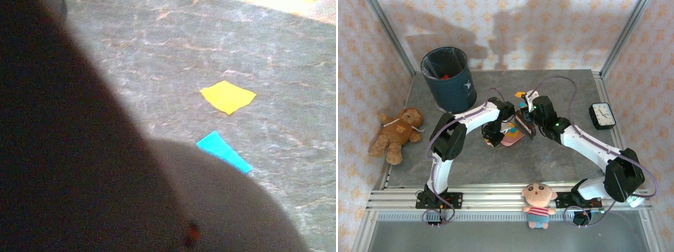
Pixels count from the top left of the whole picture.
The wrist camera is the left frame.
**I'm checking: the spot at pixel <156, 20> further than 57 centimetres from the camera? Answer yes or no.**
no

**How far is the yellow scrap at <226, 95> to the spot at pixel <252, 171>?**
9.9 centimetres

**I want to know how far the spot at pixel <199, 5> is from the spot at pixel <238, 65>.**
13.1 centimetres

**Calculate the distance from the spot at pixel <156, 20> to the spot at pixel <243, 102>.**
18.2 centimetres

**depth check: the spot at pixel <199, 5> beyond the yellow scrap at <226, 95>? Answer yes or no.**
yes

**Figure out the depth difference between the spot at pixel <243, 102> and the closer spot at pixel <329, 222>**
7.2 centimetres

**Based on this photo, what's the distance between the spot at pixel <309, 166> and the spot at pixel <329, 222>?**
5.7 centimetres

